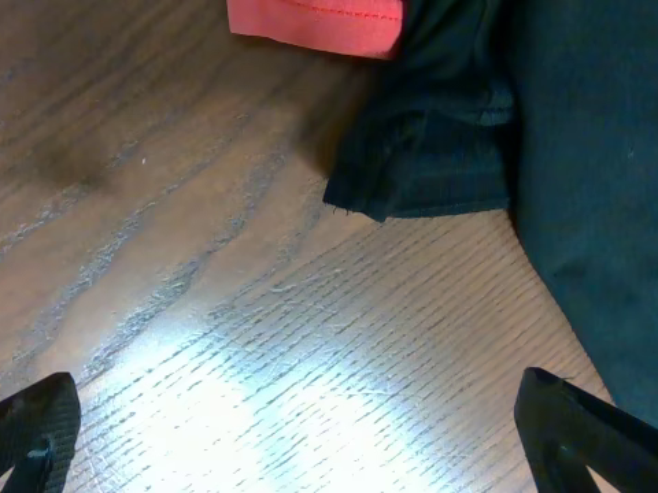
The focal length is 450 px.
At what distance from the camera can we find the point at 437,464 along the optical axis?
20.4cm

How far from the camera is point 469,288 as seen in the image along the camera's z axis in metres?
0.189

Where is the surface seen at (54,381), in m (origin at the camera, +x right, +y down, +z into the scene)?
(-0.056, 0.027, 0.086)

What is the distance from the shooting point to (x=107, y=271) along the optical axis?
0.150 metres

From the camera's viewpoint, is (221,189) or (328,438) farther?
(328,438)

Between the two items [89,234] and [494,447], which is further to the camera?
[494,447]

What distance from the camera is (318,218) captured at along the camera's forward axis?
0.166 m

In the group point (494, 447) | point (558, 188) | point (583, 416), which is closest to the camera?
point (583, 416)

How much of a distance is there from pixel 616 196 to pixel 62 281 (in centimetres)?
20.5

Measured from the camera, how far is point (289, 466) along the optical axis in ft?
0.605

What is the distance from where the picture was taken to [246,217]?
0.159 m

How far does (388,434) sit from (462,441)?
1.44 inches

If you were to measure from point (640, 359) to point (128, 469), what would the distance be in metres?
0.227

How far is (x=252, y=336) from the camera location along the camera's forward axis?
6.64 inches

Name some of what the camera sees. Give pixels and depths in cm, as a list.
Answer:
- black cloth (601, 137): 16.0 cm

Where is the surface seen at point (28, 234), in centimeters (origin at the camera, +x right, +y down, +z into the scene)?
(-10.1, -0.4, 14.1)

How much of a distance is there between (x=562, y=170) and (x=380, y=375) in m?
0.104

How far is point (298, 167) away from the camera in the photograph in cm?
16.0
